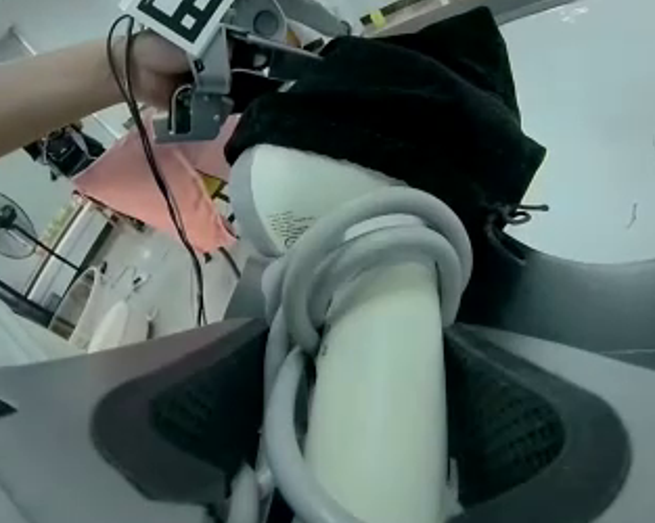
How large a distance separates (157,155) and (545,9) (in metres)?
1.049

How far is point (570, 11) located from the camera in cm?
20.3

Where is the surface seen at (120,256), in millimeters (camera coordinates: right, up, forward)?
(-2024, -41, 2922)

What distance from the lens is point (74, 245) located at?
3.354 m

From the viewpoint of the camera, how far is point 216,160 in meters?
1.081

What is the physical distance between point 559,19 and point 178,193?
3.764ft

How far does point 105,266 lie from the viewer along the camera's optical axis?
3.008m

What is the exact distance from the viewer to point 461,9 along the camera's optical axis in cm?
29.1

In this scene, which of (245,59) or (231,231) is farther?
(231,231)

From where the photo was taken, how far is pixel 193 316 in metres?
1.693

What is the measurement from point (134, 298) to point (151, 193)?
1.526 m

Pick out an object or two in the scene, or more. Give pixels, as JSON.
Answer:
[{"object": "white hair dryer", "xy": [365, 350]}]

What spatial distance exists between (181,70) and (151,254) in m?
2.609

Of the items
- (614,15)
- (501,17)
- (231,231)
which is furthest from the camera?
(231,231)

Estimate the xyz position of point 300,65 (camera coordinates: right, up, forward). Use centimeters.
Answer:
(-2.9, 17.8, 25.6)

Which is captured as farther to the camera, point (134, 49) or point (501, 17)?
point (501, 17)

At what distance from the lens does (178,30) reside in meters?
0.179

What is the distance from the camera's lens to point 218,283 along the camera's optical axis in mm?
1700
